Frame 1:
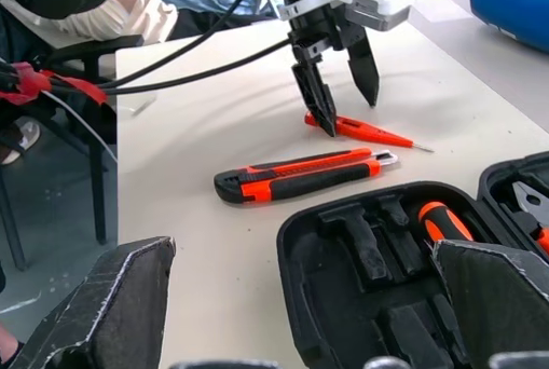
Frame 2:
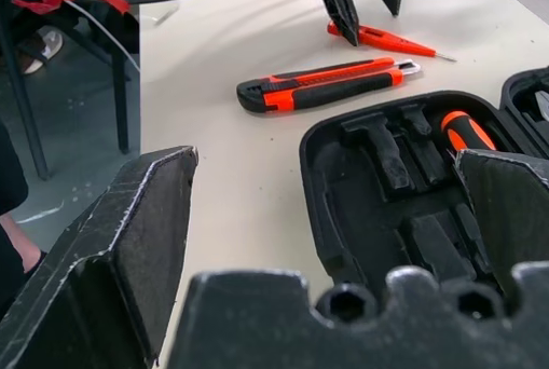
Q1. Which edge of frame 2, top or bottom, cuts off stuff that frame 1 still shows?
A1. top

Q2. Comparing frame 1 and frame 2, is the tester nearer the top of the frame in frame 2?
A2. yes

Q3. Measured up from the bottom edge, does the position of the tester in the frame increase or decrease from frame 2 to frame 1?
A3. decrease

